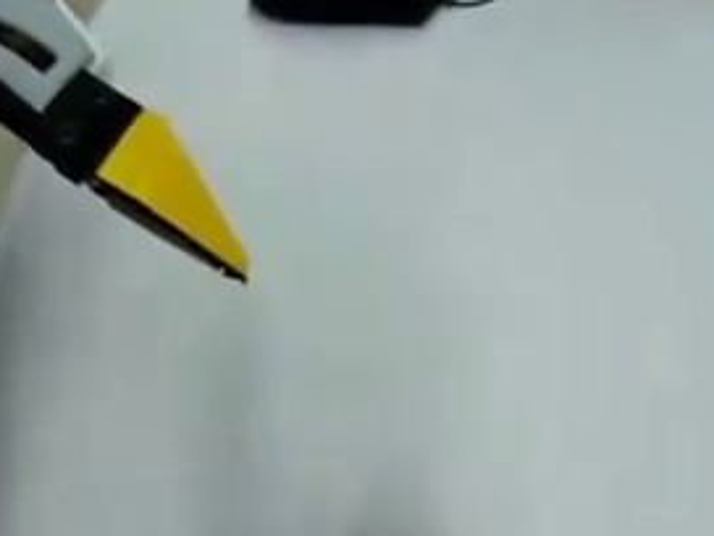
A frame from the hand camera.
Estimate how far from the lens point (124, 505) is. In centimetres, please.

about 18.3 centimetres

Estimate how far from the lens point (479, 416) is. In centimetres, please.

about 19.4 centimetres

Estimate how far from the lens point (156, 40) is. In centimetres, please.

about 31.0 centimetres

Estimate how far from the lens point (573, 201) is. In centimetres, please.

about 23.9 centimetres

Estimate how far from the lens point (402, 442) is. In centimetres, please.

about 19.0 centimetres

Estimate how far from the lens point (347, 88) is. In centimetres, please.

about 27.6 centimetres

